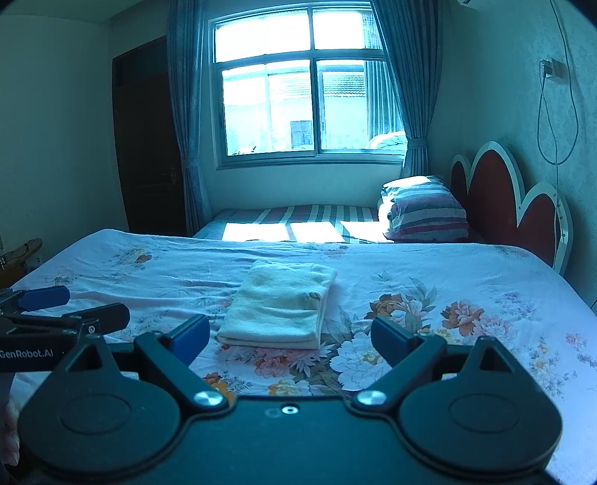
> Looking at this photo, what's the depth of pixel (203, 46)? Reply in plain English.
Close to 1.84 m.
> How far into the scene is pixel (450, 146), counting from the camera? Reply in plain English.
Close to 1.85 m.
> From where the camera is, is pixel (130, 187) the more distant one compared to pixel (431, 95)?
Yes.
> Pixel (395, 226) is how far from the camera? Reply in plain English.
The camera is 1.54 m from pixel (395, 226).
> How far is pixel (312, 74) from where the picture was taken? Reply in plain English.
1.95 m.
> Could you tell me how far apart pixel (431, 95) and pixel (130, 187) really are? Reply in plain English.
Estimated: 2.97 m.
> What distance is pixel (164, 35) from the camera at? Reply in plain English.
1.81 m or so.
